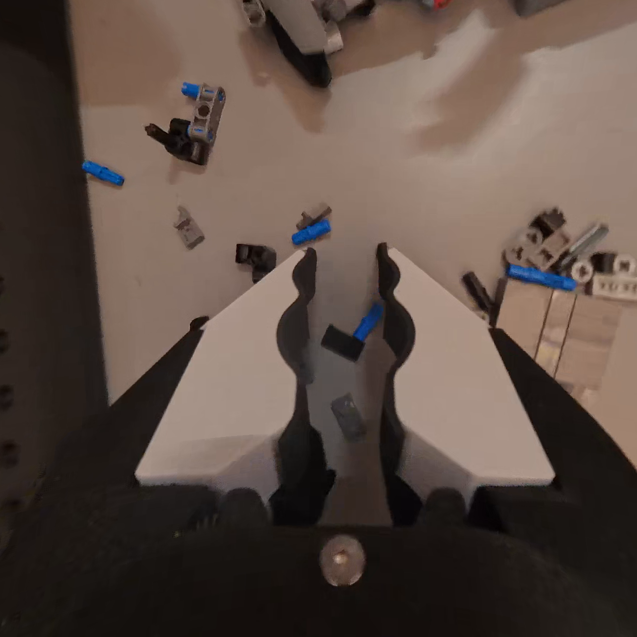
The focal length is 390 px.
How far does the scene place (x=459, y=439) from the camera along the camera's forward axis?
69mm

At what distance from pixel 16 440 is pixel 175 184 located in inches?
4.61

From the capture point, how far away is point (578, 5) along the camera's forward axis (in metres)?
0.130

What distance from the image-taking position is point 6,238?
0.524 feet

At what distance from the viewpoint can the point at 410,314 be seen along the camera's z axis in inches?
3.82

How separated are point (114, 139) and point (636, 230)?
212 mm

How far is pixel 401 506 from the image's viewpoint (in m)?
0.159

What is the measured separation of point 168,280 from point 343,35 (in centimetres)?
12.3

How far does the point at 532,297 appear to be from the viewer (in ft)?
0.440

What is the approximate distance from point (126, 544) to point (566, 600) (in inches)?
2.24

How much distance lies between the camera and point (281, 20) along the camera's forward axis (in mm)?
126

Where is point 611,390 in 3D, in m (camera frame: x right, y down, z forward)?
(0.110, 0.026, 0.140)

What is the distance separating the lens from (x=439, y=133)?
5.66 inches

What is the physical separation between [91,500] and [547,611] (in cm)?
6.3

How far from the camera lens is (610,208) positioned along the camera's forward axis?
134 millimetres

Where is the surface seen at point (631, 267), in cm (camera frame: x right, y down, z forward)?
(11.3, -1.9, 13.1)

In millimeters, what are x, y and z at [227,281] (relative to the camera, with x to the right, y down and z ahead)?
(-36, -17, 165)

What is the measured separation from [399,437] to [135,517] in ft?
0.142
